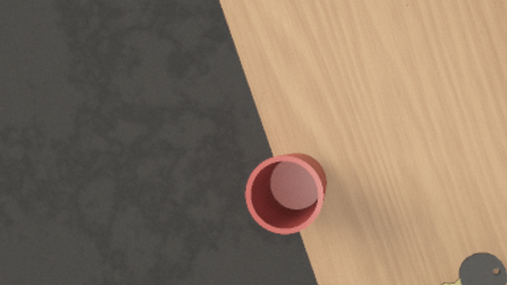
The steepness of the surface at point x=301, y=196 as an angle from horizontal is 0°.
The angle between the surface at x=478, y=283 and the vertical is 90°.
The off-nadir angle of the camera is 10°.
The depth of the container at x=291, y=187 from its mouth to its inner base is 0.05 m.
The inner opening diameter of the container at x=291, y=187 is 0.03 m.
